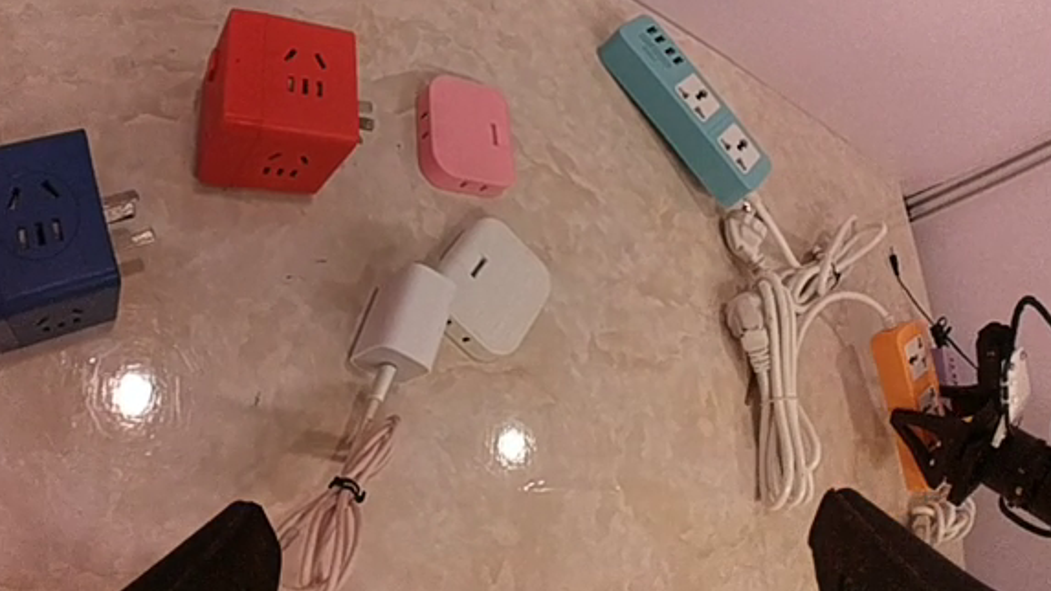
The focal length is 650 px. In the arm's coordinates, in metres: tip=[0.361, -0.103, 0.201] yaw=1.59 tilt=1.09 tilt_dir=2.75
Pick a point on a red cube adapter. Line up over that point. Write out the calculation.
Red cube adapter: at (276, 103)
Going straight down, the gripper lands at: (256, 523)
Offset right in the picture ≈ -0.030 m, ignoring height (the point only appears right of the landing spot because of the viewpoint)
Offset up in the picture ≈ 0.156 m
Picture right, in the arm's axes = (cos(yaw), sin(yaw)) = (cos(1.59), sin(1.59)) = (-0.019, 1.000)
Picture up, in the arm's axes = (-sin(yaw), cos(yaw)) = (-1.000, -0.019)
Move = offset right × picture right + offset up × picture up = -0.030 × (-0.019, 1.000) + 0.156 × (-1.000, -0.019) = (-0.155, -0.033) m
Goal = tip + move = (0.361, -0.103) + (-0.155, -0.033) = (0.206, -0.136) m
Distance to move = √((-0.155)² + (-0.033)²) = 0.158 m
Already lined up (within 0.02 m)? 0.158 ≥ 0.02, so no
